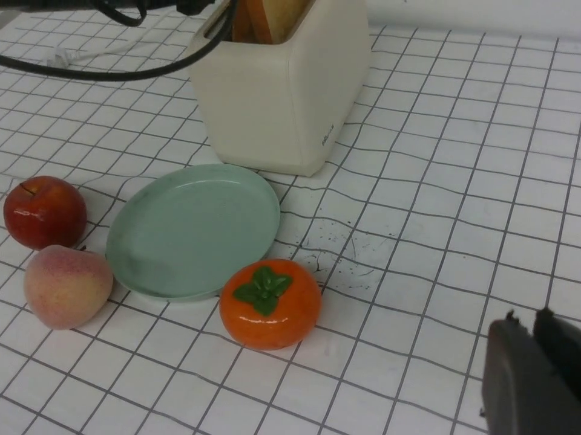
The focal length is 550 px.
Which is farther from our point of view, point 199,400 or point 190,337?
point 190,337

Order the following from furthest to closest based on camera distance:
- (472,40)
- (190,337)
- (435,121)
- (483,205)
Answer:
(472,40) > (435,121) > (483,205) > (190,337)

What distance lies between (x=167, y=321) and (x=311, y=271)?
0.148 meters

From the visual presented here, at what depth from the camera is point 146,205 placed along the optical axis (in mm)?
643

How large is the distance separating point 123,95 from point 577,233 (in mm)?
640

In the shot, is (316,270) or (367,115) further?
(367,115)

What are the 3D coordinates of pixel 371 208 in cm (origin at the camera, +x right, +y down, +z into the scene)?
(8.7, -0.9, 58.8)

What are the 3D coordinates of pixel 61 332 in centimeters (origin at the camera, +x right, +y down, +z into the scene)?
(-22.7, 11.5, 55.5)

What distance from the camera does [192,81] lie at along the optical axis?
56.0 cm

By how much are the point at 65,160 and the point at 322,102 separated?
37.8cm

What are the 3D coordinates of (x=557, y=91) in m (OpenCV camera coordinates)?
(0.323, -0.153, 0.660)

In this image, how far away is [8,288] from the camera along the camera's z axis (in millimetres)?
611

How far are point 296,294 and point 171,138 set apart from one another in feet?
1.179

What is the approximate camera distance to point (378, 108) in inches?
27.62

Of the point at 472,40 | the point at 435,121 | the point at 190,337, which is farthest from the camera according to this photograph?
the point at 472,40

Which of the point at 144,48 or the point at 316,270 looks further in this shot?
the point at 144,48

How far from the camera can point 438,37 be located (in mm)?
785

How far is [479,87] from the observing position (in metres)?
0.693

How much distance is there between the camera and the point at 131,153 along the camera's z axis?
2.394ft

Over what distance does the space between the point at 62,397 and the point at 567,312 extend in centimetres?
45.3

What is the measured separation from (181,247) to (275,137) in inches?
6.11

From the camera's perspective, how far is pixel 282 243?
1.894 ft

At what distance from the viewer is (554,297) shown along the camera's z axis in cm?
47.6
